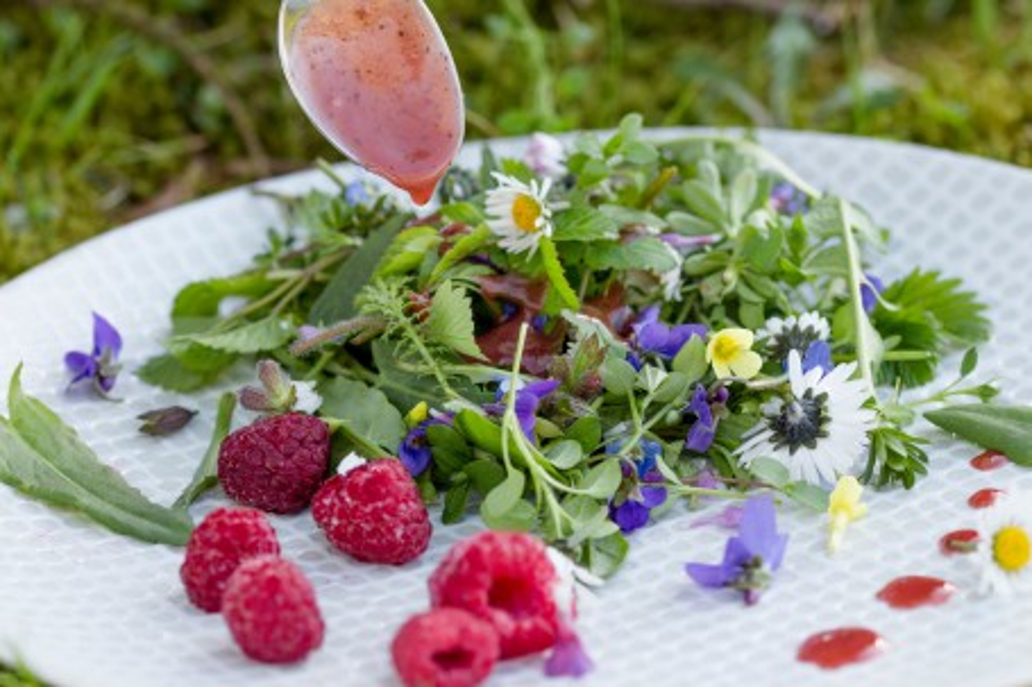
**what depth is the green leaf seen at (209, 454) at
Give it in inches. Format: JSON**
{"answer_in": 17.5}

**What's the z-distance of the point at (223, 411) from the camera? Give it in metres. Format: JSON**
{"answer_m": 0.453}

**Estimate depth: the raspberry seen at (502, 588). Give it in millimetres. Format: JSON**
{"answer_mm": 386}

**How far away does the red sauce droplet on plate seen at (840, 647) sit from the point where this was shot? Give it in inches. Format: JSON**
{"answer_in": 14.9}

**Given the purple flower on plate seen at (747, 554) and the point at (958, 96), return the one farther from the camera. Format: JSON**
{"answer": "point at (958, 96)"}

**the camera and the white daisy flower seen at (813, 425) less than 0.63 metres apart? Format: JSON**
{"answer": true}

